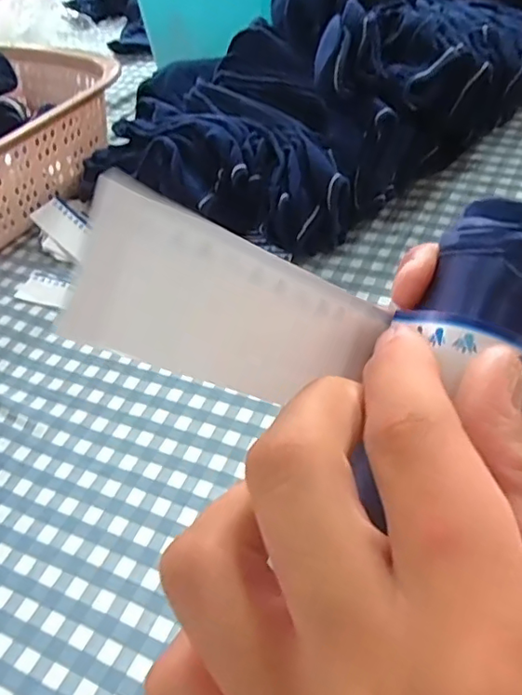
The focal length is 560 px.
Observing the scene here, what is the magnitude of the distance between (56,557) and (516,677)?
0.302m

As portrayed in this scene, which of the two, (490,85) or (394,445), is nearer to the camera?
(394,445)

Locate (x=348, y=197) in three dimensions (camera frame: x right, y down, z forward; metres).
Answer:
(0.070, -0.121, 0.459)

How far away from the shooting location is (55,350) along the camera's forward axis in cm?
44.6

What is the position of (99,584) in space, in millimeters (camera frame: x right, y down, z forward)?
(-91, 133, 312)

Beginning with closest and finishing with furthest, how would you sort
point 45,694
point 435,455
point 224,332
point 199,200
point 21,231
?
point 435,455 → point 224,332 → point 45,694 → point 199,200 → point 21,231

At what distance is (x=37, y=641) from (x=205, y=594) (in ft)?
0.808

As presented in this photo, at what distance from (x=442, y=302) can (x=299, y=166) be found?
0.324 meters

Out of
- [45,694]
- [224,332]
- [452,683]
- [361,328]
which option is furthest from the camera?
[45,694]

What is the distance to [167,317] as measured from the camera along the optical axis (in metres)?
0.123

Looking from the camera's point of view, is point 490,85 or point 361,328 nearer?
point 361,328

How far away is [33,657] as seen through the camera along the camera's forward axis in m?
0.288

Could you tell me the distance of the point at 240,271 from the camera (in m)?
0.132

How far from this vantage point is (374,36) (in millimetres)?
443

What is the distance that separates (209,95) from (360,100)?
0.142 metres

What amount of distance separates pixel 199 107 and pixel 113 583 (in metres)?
0.398

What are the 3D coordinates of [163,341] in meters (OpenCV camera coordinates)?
(-0.021, -0.001, 0.122)

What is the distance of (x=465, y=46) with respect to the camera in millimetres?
450

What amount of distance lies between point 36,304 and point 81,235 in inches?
3.32

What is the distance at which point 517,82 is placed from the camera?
1.580 ft

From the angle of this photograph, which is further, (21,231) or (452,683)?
(21,231)

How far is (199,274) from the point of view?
4.96 inches

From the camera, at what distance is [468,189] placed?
1.806ft
